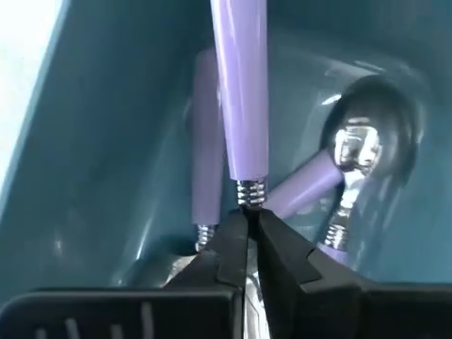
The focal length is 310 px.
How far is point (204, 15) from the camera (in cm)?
13.6
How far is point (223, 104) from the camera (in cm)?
9.1
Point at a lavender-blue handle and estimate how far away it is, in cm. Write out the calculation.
Location: (208, 133)
Endpoints: (207, 224), (209, 49)
Size in pixels = √((209 − 207)² + (224 − 49)²) = 175 px
Real size ≈ 8.1 cm
Depth = focal length × real size ÷ size in pixels = 310 × 8.1 ÷ 175 = 14.3 cm
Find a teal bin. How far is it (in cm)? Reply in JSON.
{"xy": [93, 213], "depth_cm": 12.3}
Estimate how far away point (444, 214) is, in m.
0.118
